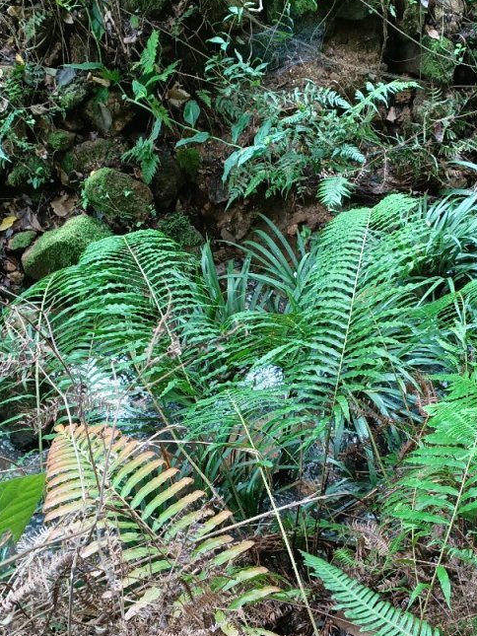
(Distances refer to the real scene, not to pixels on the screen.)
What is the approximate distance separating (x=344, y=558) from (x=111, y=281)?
1483 millimetres

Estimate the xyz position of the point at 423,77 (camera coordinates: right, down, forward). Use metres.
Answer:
(1.09, -1.42, 3.61)

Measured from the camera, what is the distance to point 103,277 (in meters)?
2.53

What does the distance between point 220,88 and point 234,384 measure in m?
1.85

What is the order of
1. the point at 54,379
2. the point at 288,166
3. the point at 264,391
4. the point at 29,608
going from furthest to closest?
the point at 288,166 → the point at 54,379 → the point at 264,391 → the point at 29,608

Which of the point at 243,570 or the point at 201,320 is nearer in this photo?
the point at 243,570

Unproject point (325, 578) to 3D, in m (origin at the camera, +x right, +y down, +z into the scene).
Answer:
(0.18, 0.54, 1.31)

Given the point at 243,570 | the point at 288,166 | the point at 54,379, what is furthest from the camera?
the point at 288,166

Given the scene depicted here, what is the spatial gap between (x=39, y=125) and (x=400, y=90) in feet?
6.36

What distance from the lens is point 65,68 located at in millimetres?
3350

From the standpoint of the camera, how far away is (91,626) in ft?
3.62

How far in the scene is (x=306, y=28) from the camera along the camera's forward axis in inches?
139

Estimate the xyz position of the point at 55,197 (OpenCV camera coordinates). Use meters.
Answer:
(-0.96, -0.64, 3.41)

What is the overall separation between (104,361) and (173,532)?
0.94 metres

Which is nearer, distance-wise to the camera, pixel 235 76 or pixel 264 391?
pixel 264 391

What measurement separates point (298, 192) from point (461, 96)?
1.27 metres

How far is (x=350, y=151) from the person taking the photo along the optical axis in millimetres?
3119

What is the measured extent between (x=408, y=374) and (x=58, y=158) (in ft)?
7.30

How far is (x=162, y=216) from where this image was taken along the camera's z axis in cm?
340

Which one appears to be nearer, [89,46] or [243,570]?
[243,570]

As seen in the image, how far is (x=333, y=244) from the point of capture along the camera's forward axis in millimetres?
2395

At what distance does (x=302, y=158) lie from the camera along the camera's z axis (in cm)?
313

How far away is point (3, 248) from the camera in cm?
332
